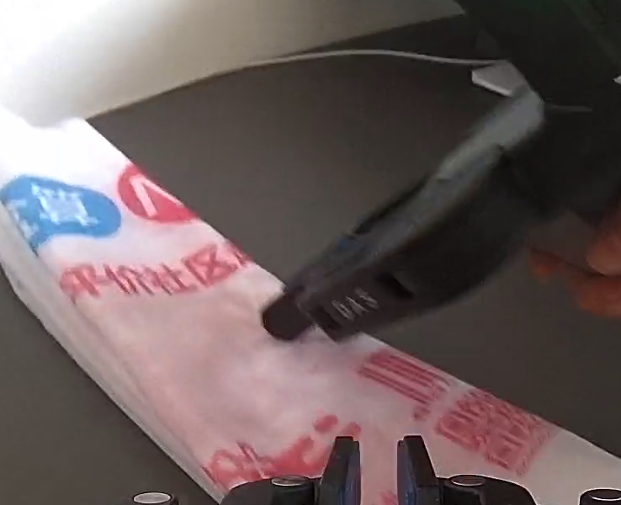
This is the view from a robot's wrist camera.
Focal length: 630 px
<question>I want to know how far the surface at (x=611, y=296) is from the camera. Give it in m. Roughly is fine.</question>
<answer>0.18 metres</answer>
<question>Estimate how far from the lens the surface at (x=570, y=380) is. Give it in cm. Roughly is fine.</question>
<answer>27 centimetres</answer>
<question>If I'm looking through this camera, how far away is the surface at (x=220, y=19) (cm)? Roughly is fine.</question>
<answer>53 centimetres</answer>
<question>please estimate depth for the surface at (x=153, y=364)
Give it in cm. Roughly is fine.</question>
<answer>25 centimetres</answer>
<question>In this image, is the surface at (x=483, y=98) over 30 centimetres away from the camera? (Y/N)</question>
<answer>Y</answer>
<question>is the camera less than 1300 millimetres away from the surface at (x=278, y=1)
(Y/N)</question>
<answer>Y</answer>
